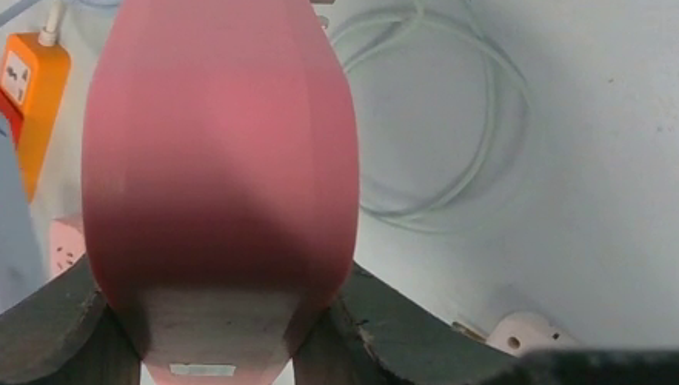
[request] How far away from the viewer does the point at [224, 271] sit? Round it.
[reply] roughly 8 centimeters
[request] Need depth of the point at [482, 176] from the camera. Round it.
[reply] roughly 33 centimeters
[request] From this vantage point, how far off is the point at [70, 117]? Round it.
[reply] roughly 51 centimeters
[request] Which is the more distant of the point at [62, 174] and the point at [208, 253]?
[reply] the point at [62, 174]
